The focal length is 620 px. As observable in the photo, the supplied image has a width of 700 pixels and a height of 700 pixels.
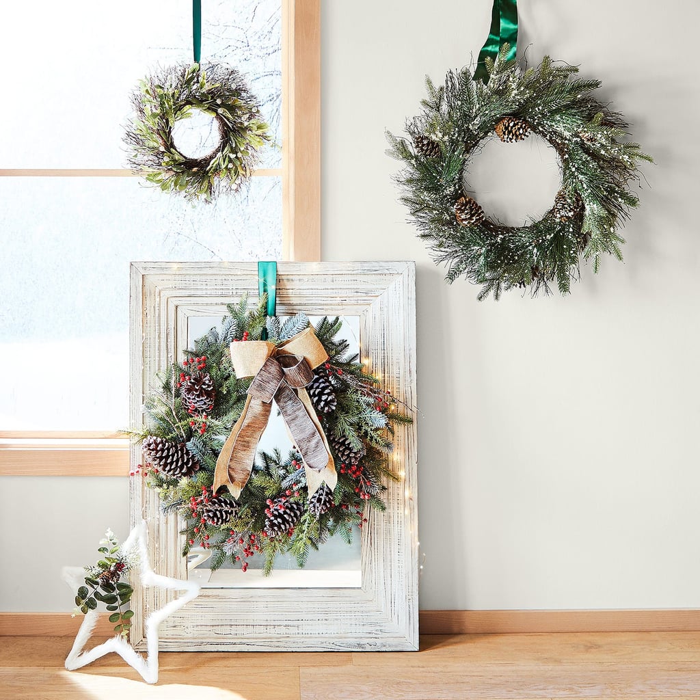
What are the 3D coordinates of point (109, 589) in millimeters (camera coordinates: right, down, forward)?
(-554, 552, 1419)

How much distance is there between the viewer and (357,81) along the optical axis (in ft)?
5.14

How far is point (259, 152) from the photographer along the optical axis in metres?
1.62

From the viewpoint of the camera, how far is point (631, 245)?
5.26ft

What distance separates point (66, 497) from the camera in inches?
62.8

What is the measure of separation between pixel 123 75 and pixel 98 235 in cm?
43

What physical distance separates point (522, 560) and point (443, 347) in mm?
598

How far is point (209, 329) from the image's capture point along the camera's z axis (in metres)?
1.54

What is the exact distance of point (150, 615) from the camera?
148 cm

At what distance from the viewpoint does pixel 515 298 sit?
5.25 feet

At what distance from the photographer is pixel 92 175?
1.66 m

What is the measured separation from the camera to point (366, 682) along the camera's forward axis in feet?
4.50

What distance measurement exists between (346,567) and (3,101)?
5.03 ft

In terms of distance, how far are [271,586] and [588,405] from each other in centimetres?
94

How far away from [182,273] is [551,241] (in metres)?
0.90

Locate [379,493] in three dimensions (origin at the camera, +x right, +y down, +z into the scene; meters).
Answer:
(0.07, 0.36, 1.53)

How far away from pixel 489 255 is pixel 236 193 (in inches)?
26.4

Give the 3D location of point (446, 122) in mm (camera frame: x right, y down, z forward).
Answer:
(231, -545, 1471)
